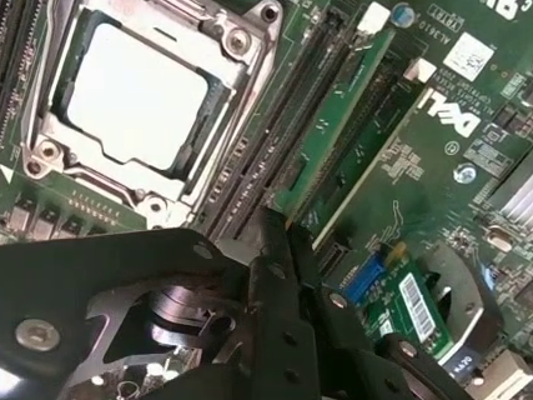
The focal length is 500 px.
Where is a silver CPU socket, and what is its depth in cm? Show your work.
Position in the image: (136, 88)
Endpoints: (36, 68), (245, 122)
Apparent span = √((245 - 36)² + (122 - 68)²) = 216 px
Actual span ≈ 7.9 cm
Depth = focal length · actual span / apparent span = 500 · 7.9 / 216 = 18.3 cm
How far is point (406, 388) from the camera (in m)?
0.096
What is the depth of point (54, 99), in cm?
18.2
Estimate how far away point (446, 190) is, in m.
0.193
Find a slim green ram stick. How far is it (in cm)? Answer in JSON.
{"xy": [336, 126], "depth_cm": 16.6}
